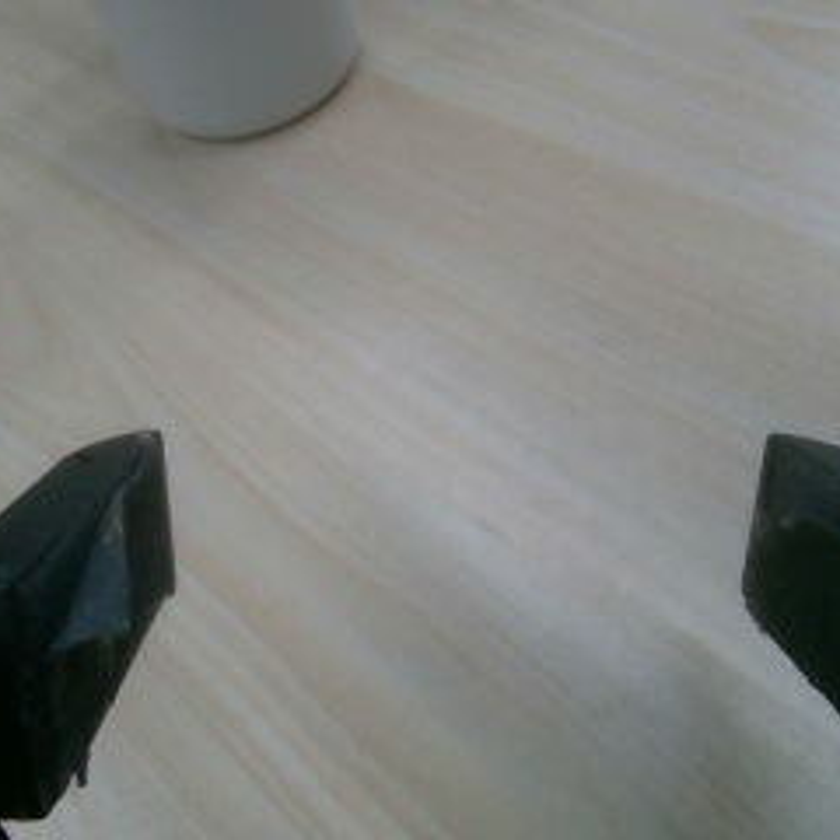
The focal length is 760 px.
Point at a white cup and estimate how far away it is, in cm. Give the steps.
Position in the image: (236, 61)
Endpoints: (131, 70), (344, 70)
Apparent size = 344 - 131 = 213 px
True size ≈ 6.0 cm
Depth = focal length · true size / apparent size = 760 · 6.0 / 213 = 21.4 cm
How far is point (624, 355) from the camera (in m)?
0.158
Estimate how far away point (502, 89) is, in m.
0.210
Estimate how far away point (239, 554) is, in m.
0.154
